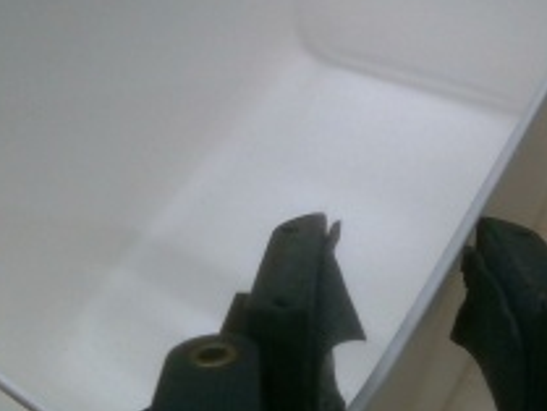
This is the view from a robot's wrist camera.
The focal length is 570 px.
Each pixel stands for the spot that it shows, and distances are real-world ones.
How far does the spot at pixel (215,192) sit from the spot at pixel (438,176)? Round it.
11 cm.

Compute the norm of the vector from the spot at pixel (524,1) to the spot at pixel (480,124). Round it.
6 cm.

Estimate the distance between the camera and the spot at pixel (438,176). Round it.
27 cm.

Compute the depth of the spot at pixel (495,145) in camera coordinates. Round it.
28 cm.

depth of the spot at pixel (215,192)
Round it.
29 cm.

Can you tell if the spot at pixel (399,137) is more than 66 cm away from the camera? Return a boolean.
False

Could you work out the distance between the spot at pixel (399,137) and the spot at pixel (495,145)? Round it.
5 cm.

